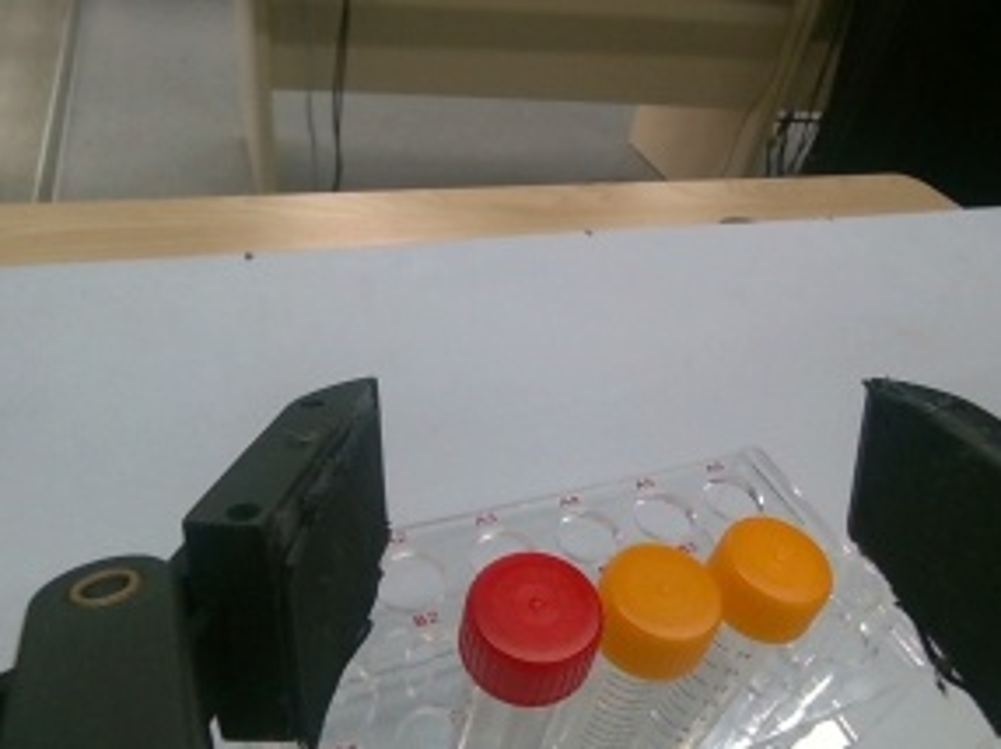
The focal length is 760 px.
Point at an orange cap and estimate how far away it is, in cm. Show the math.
Pixel: (659, 589)
Endpoints: (659, 547), (659, 677)
Apparent span = 677 - 547 = 130 px
Real span ≈ 2.1 cm
Distance = focal length · real span / apparent span = 760 · 2.1 / 130 = 12.3 cm
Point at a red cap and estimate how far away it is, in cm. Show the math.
Pixel: (530, 624)
Endpoints: (530, 554), (530, 705)
Apparent span = 705 - 554 = 151 px
Real span ≈ 2.2 cm
Distance = focal length · real span / apparent span = 760 · 2.2 / 151 = 11.1 cm
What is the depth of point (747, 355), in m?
0.40
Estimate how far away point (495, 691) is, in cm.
11.0
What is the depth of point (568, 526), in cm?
20.2
